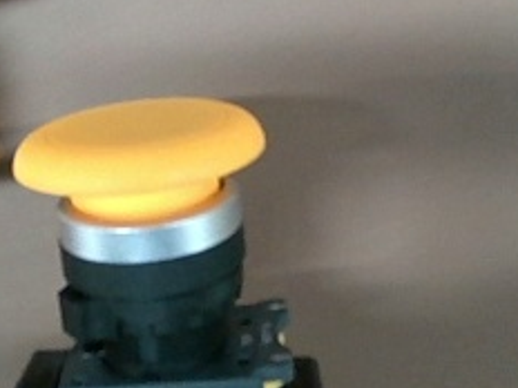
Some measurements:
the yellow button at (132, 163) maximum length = 38 mm.
